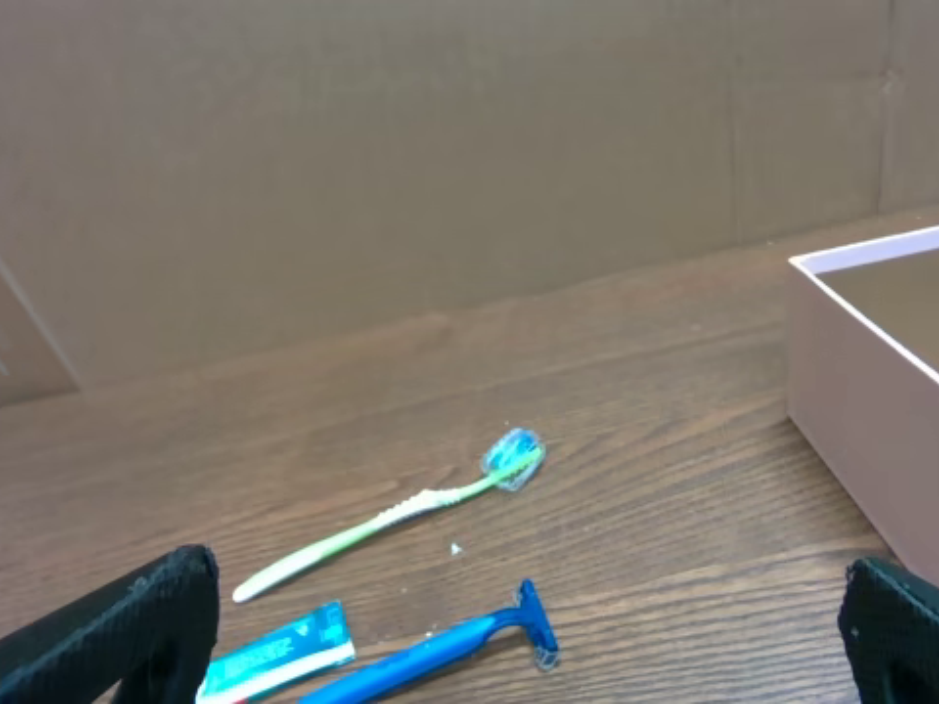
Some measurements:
**Tap the green toothbrush near 515,456 on its side nearest the green toothpaste tube near 306,648. Does it scoot left or right as the camera sees it?**
right

**Suppose the green toothbrush near 515,456 gets towed away from the green toothpaste tube near 306,648. Which side of the green toothbrush near 515,456 is at the front, right or left?**
right

